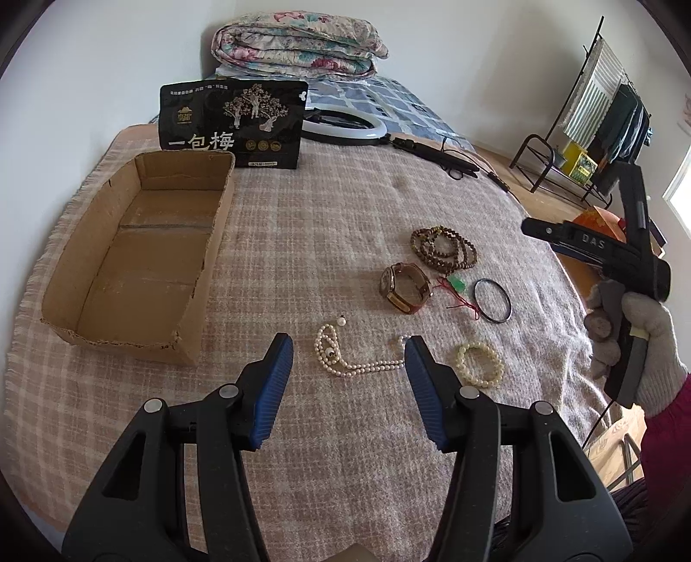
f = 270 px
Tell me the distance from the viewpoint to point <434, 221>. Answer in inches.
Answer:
15.7 in
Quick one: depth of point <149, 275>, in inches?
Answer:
9.0 in
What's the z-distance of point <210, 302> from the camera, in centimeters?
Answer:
24.0 cm
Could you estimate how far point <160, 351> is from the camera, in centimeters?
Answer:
15.0 cm
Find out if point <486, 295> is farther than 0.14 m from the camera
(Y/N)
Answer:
Y
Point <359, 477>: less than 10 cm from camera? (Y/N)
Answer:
N
